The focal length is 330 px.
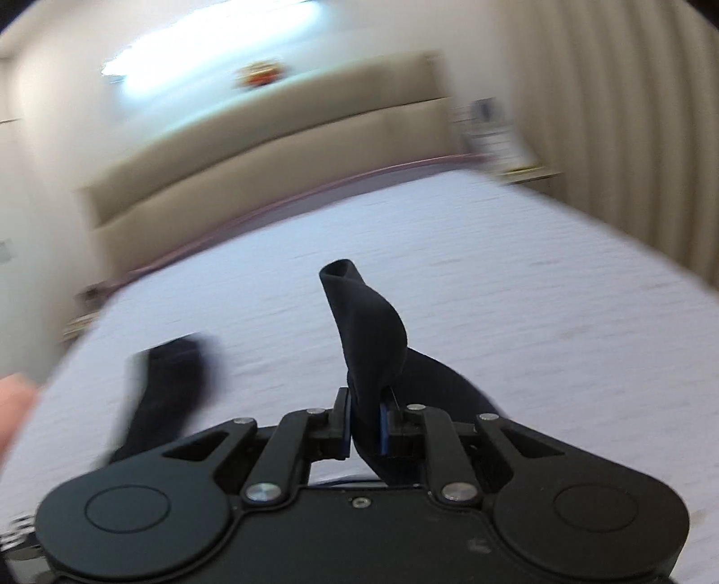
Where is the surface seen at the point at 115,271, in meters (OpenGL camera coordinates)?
(-1.262, 0.217, -1.339)

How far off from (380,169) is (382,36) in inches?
29.56

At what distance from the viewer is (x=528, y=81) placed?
3.785 ft

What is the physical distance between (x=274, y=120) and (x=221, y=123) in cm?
24.0

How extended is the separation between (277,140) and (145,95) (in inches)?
33.21

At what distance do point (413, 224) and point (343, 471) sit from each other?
73.2cm

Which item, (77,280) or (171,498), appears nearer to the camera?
(171,498)

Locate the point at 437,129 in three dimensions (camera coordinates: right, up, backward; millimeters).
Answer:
(341, 850, -1338)

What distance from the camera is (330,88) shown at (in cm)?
121.4

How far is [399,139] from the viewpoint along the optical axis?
1.340 metres

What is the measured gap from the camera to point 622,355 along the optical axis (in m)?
0.353

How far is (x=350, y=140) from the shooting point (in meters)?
1.314

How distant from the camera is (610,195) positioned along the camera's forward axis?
1.022 metres

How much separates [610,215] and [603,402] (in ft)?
3.897

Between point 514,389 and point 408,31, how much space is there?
5.651 feet

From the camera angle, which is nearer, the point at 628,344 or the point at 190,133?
the point at 628,344

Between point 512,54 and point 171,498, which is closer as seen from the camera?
point 171,498

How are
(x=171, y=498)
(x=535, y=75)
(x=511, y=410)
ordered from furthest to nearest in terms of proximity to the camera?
1. (x=535, y=75)
2. (x=511, y=410)
3. (x=171, y=498)

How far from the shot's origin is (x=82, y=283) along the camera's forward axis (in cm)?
153.2

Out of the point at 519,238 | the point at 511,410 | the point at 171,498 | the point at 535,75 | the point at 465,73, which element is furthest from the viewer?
the point at 465,73

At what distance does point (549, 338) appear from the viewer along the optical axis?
0.423 meters

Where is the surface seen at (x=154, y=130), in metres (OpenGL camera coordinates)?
(-1.071, 0.941, -1.268)

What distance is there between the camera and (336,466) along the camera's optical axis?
312mm
